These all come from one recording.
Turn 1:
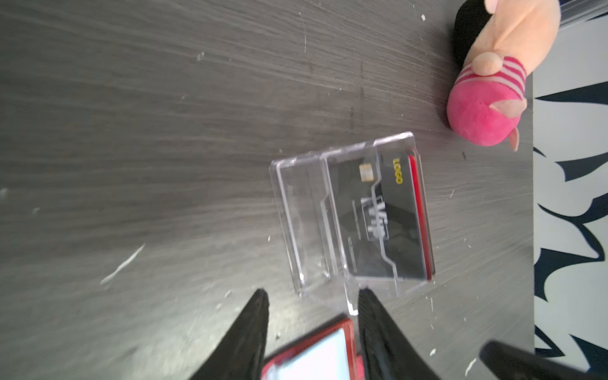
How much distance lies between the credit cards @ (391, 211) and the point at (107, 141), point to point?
~0.17 m
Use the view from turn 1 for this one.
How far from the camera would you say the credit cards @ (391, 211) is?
~0.15 m
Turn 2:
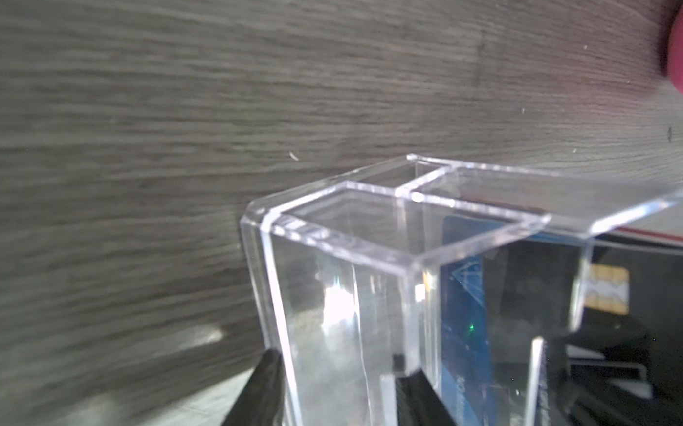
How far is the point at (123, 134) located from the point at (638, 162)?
~0.28 m
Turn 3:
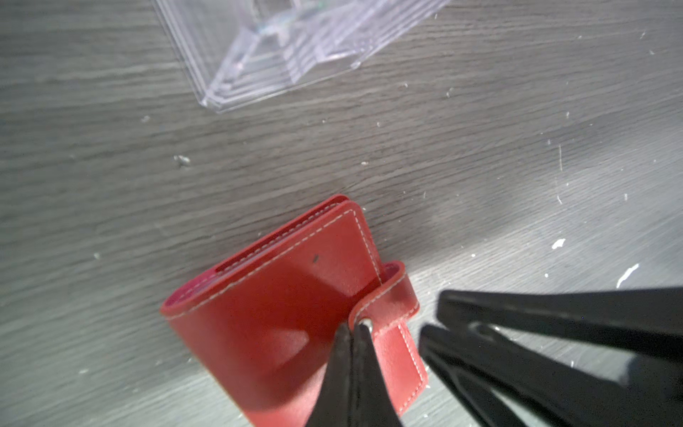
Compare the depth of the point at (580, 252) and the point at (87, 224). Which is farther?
the point at (580, 252)
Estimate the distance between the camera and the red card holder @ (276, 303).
~0.08 m
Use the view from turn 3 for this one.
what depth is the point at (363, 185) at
~0.11 m
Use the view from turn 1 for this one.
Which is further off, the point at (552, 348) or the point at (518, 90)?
the point at (552, 348)
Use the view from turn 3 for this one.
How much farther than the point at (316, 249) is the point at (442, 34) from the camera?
~0.02 m
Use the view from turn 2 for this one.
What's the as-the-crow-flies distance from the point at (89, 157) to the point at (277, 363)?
~0.06 m
